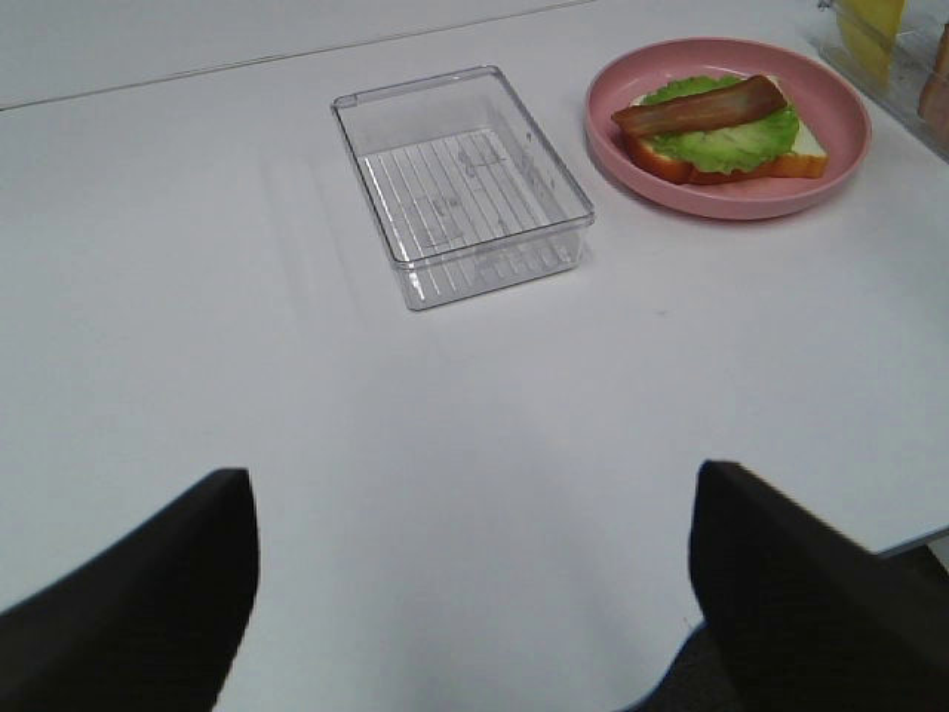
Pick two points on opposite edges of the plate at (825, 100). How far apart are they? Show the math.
Physical size ≈ 20.3 cm
Edges: (587, 113), (868, 144)
Size in the image = √((868 - 587)² + (144 - 113)²) = 283 px
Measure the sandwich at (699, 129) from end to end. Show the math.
Physical size ≈ 13.1 cm
Edges: (622, 134), (805, 124)
Size in the image = √((805 - 622)² + (134 - 124)²) = 183 px
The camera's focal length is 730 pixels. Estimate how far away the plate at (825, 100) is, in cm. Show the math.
Distance = focal length × physical size / size in the image = 730 × 20.3 / 283 = 52.4 cm
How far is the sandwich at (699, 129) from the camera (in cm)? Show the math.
Distance = focal length × physical size / size in the image = 730 × 13.1 / 183 = 52.3 cm
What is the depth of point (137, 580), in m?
0.083
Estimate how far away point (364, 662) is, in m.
0.335
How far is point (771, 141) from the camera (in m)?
0.534
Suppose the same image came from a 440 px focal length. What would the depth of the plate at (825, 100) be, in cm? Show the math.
Distance = focal length × physical size / size in the image = 440 × 20.3 / 283 = 31.6 cm
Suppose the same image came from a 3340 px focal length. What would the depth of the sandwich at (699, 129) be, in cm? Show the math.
Distance = focal length × physical size / size in the image = 3340 × 13.1 / 183 = 239.1 cm
